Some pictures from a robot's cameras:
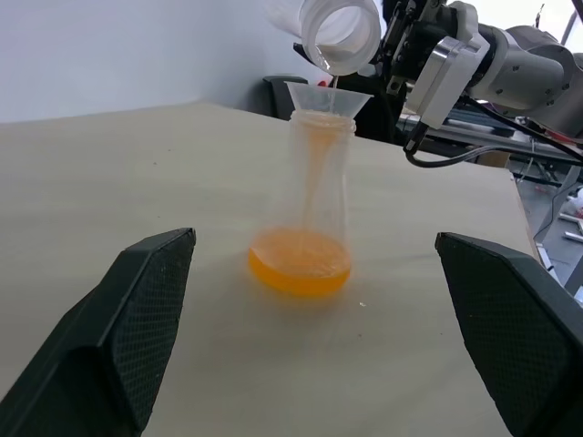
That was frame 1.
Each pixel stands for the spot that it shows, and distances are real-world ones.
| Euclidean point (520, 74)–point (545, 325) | 28.5 centimetres. |
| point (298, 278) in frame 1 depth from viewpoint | 28.5 centimetres. |
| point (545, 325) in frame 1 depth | 6.1 centimetres. |
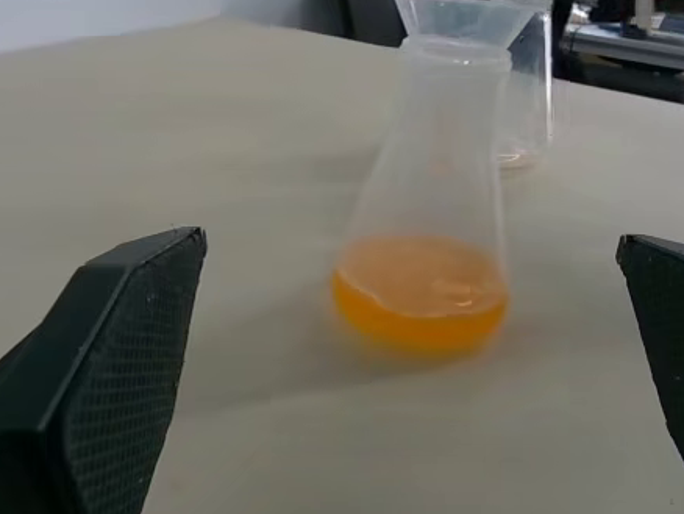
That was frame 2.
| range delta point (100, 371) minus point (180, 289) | -2.6 centimetres. |
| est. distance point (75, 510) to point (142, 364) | 1.8 centimetres. |
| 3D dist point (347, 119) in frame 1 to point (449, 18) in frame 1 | 11.5 centimetres. |
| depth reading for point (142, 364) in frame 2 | 7.6 centimetres. |
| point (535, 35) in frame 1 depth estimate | 30.2 centimetres. |
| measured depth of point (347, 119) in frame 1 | 24.3 centimetres. |
